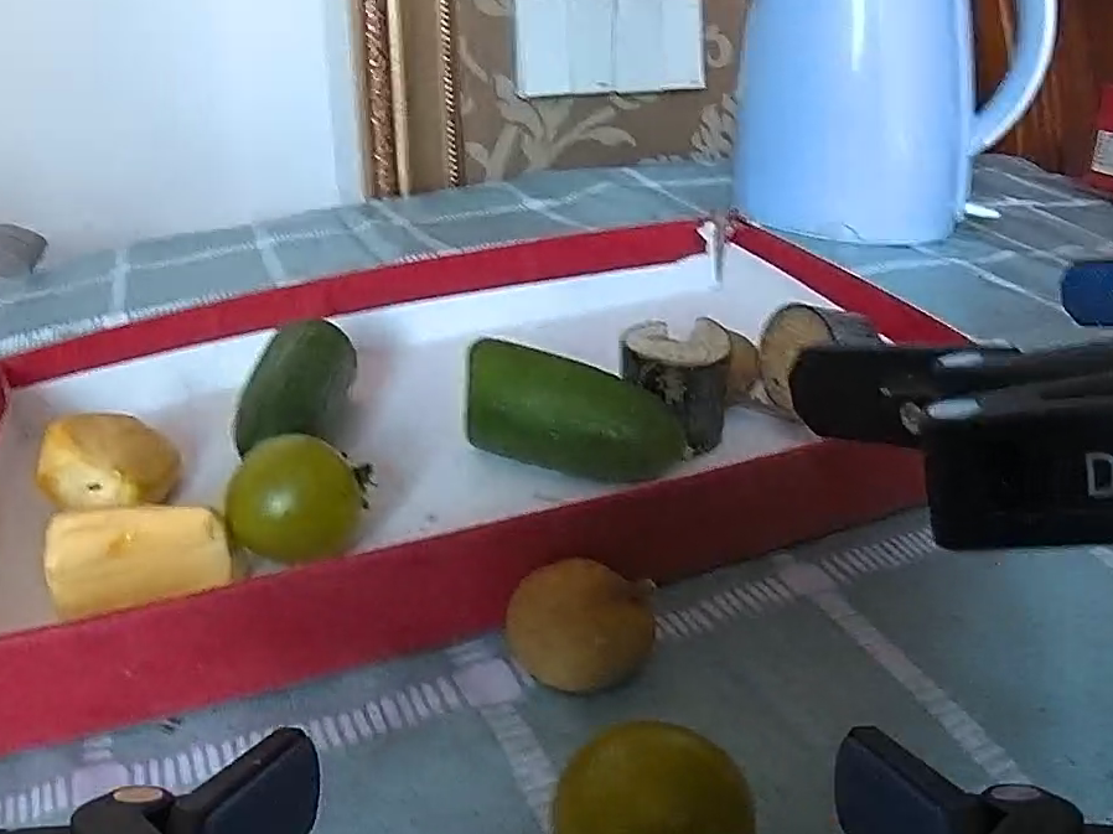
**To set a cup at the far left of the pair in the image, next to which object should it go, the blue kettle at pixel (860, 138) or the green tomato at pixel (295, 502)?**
The green tomato

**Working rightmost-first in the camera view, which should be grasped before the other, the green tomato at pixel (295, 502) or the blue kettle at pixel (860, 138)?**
The blue kettle

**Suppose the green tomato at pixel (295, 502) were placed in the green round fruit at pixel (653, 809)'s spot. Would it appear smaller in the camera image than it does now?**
No

